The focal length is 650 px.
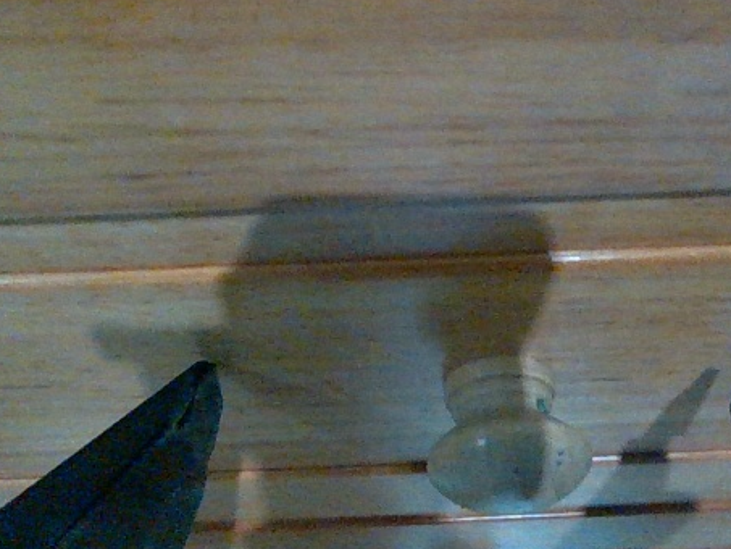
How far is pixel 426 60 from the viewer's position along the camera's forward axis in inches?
2.35

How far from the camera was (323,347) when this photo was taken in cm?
9.8

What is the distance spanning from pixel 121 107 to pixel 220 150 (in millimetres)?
10

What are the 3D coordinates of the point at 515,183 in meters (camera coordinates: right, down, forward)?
(0.017, -0.010, 0.071)

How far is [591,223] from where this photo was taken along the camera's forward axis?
0.250 feet

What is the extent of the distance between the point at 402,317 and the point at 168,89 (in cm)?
4.5

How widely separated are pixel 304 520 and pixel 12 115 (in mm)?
115

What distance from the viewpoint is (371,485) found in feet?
0.45

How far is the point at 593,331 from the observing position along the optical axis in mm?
94

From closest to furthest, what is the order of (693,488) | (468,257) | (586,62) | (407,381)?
1. (586,62)
2. (468,257)
3. (407,381)
4. (693,488)

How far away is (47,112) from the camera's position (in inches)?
2.54

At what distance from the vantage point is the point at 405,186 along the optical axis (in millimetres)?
72

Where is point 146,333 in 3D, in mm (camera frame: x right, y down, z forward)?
(-32, 8, 96)

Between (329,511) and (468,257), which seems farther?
(329,511)

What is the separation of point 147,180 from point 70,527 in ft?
0.12

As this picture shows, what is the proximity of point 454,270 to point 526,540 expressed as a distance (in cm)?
11.1

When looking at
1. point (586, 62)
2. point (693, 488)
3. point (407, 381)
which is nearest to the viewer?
point (586, 62)

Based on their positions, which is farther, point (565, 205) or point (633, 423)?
point (633, 423)

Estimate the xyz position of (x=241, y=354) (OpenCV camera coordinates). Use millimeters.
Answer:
(-19, 12, 100)

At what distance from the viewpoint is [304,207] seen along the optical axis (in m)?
0.07

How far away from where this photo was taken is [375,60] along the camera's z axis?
0.196 ft

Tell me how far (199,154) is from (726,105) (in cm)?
5.4
